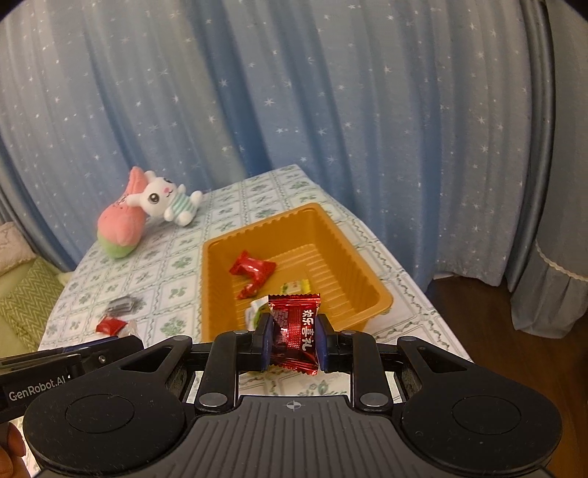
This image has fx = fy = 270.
measured distance the spot at pixel 461,431 to the red foil candy seen at 294,333:
10 centimeters
measured distance the spot at pixel 435,63 to the spot at pixel 444,304:
103 centimeters
measured distance the spot at pixel 228,77 to the spot at pixel 182,392:
91 centimeters
measured distance the spot at pixel 435,306 to the spot at pixel 202,126:
122 centimeters
camera proximity the red foil candy seen at 294,333 vs the spot at pixel 435,306:
The red foil candy seen at 294,333
the spot at pixel 435,63 observed depth:
66 centimeters
the spot at pixel 228,77 distance from lens:
73 centimeters
